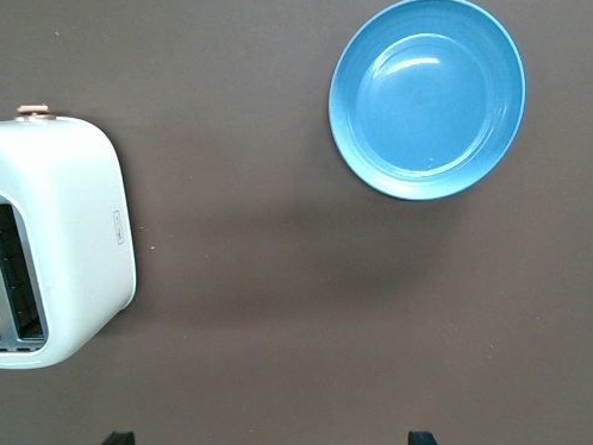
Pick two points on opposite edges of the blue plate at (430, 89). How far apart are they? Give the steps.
True size ≈ 19.6 cm
Opposite edges: (330, 98), (524, 98)
Apparent size = 524 − 330 = 194 px
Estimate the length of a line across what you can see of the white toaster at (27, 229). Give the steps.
True size ≈ 21.5 cm
Opposite edges: (0, 123), (60, 360)
Apparent size = √((60 − 0)² + (360 − 123)²) = 244 px
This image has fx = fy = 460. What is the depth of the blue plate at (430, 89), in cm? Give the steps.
Depth = focal length × true size / apparent size = 460 × 19.6 / 194 = 46.5 cm
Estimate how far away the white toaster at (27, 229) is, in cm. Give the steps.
Depth = focal length × true size / apparent size = 460 × 21.5 / 244 = 40.5 cm
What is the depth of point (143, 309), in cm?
58.7
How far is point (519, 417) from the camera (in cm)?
62.0
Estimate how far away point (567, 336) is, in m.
0.577
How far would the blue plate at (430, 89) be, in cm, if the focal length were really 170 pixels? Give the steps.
Depth = focal length × true size / apparent size = 170 × 19.6 / 194 = 17.2 cm
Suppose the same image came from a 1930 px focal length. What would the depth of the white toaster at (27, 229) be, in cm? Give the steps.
Depth = focal length × true size / apparent size = 1930 × 21.5 / 244 = 170.1 cm
